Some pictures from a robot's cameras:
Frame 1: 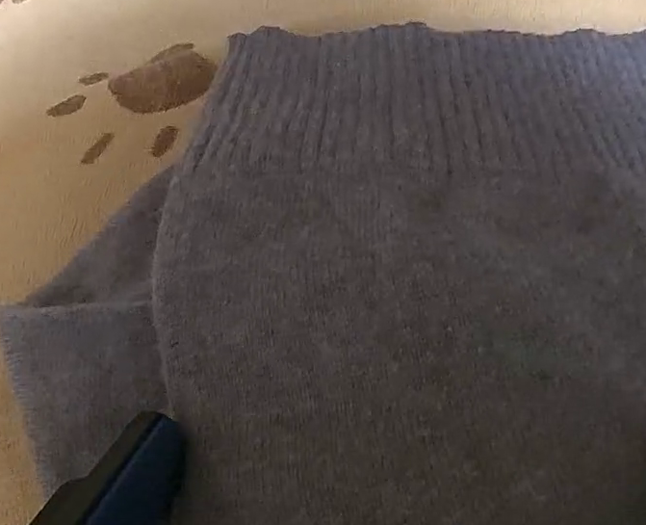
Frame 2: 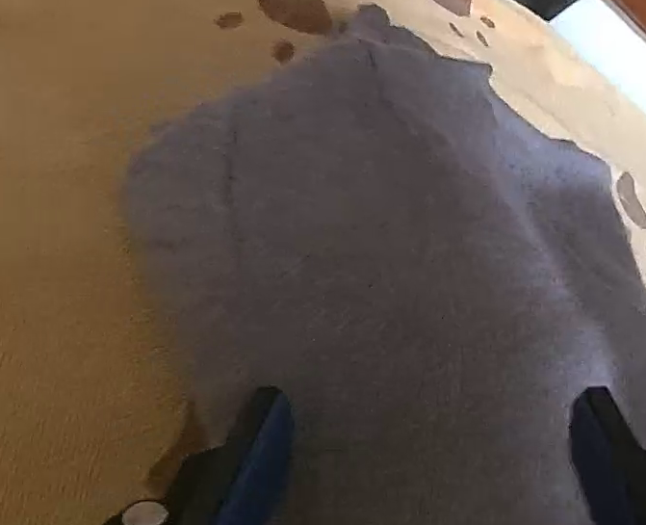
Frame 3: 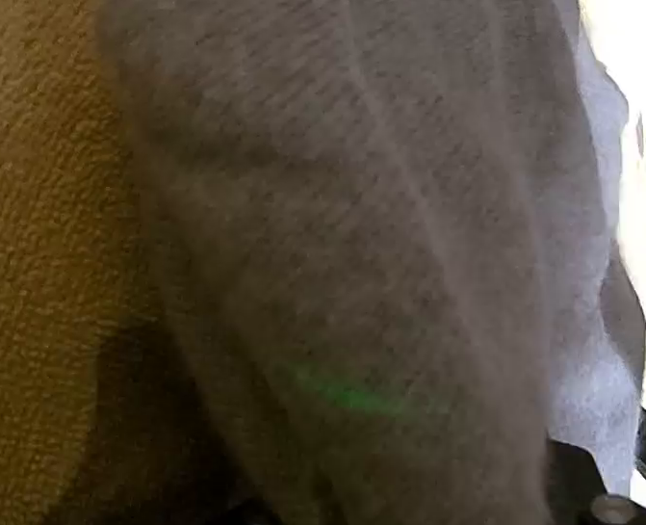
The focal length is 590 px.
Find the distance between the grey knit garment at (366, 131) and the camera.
7.6 centimetres
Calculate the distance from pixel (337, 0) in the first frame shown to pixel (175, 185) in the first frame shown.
11.8 centimetres
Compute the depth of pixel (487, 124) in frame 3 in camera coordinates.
9.6 centimetres
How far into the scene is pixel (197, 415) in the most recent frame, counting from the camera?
9.5 centimetres
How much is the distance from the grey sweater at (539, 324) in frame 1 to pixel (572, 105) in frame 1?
7.6 centimetres
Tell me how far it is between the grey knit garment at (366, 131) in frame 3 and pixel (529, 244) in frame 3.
4.1 centimetres
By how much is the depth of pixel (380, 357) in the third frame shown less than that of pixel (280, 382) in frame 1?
3.9 centimetres
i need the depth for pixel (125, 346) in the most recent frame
8.5 centimetres
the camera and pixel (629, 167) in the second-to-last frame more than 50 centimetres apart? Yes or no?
no
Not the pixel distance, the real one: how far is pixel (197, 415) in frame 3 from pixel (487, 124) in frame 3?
6.9 centimetres
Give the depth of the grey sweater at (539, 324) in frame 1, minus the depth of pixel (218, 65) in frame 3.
4.2 centimetres
